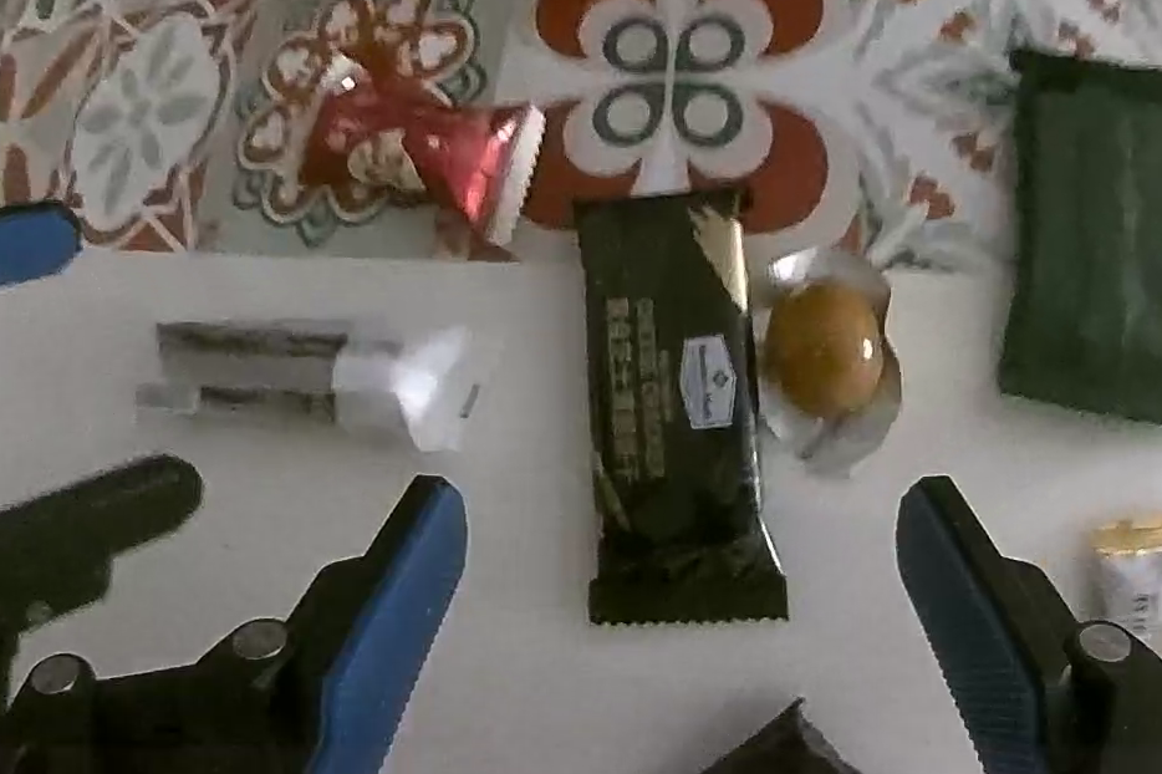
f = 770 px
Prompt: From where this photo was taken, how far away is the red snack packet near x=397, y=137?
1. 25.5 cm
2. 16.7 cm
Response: 2. 16.7 cm

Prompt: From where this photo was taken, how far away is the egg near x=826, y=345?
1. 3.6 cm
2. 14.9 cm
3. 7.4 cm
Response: 2. 14.9 cm

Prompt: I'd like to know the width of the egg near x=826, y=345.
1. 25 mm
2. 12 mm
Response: 1. 25 mm

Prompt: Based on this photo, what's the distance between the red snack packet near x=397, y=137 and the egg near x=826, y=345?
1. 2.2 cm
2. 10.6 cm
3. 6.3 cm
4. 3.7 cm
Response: 2. 10.6 cm

